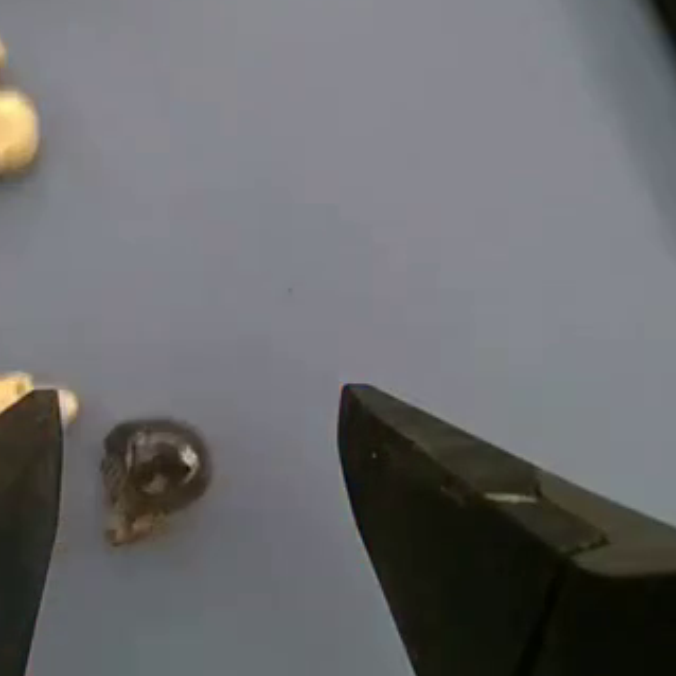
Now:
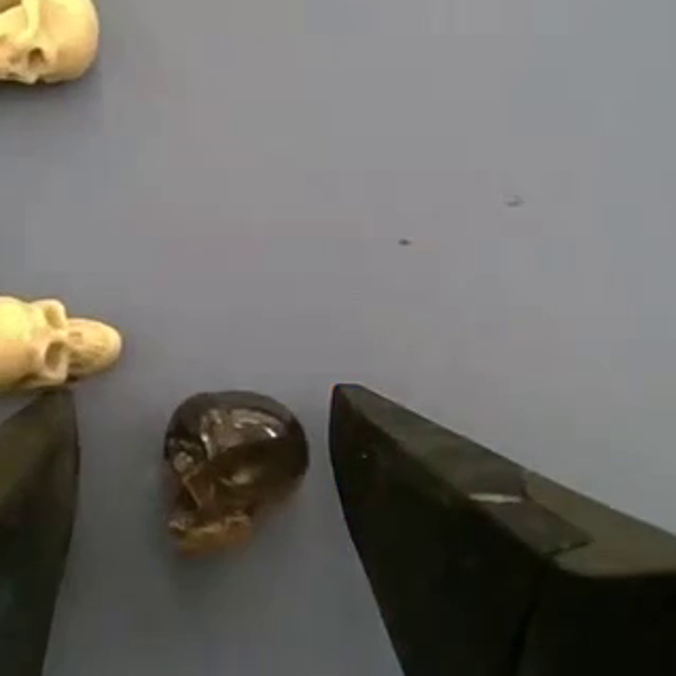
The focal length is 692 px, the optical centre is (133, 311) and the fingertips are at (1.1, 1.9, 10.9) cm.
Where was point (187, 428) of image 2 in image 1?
[117, 448]
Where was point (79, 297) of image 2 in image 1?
[32, 354]
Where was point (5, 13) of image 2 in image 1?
out of view
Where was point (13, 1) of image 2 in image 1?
out of view
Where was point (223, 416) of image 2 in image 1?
[145, 437]
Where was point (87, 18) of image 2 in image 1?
[30, 123]
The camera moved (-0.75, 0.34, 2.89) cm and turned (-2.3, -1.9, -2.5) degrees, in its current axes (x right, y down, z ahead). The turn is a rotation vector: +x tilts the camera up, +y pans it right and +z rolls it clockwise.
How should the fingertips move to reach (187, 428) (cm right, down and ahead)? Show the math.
Same point in image 1: (117, 448)
Lens distortion: small
Corrected for the turn = (117, 448) rotated by (2.3, 1.9, 2.5) degrees = (135, 419)
Parallax in x = 135 - 187 = -52 px
Pixels from centre = 135 - 133 = 2 px
Depth = (focal length · move right - pixels from centre · move ahead) / parallax = (692 · (-0.75) - 2 · 2.89) / (-52) = (-519 - 5.78) / (-52) = -524.78 / (-52) = 10.1 cm
Right of the camera = (x - centre x) · depth / focal length = (187 - 133) · 10.1 / 692 = 0.8 cm
Down from the camera = (y - centre y) · depth / focal length = (428 - 311) · 10.1 / 692 = 1.7 cm
Offset = (right, down, depth) - fingertips = (0.8, 1.7, 10.1) - (1.1, 1.9, 10.9) = (-0.3, -0.2, -0.8) cm
Between the fingers? yes
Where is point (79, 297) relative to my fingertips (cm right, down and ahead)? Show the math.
Same point in image 1: (32, 354)
Lens distortion: small
Corrected for the turn = (32, 354) rotated by (2.3, 1.9, 2.5) degrees = (54, 322)
Parallax in x = 54 - 79 = -25 px
Pixels from centre = 54 - 133 = -79 px
Depth = (focal length · move right - pixels from centre · move ahead) / parallax = (692 · (-0.75) - (-79) · 2.89) / (-25) = (-519 - (-228.31)) / (-25) = -290.69 / (-25) = 11.6 cm
Right of the camera = (x - centre x) · depth / focal length = (79 - 133) · 11.6 / 692 = -0.9 cm
Down from the camera = (y - centre y) · depth / focal length = (297 - 311) · 11.6 / 692 = -0.2 cm
Offset = (right, down, depth) - fingertips = (-0.9, -0.2, 11.6) - (1.1, 1.9, 10.9) = (-2.0, -2.1, 0.7) cm
Between the fingers? maybe
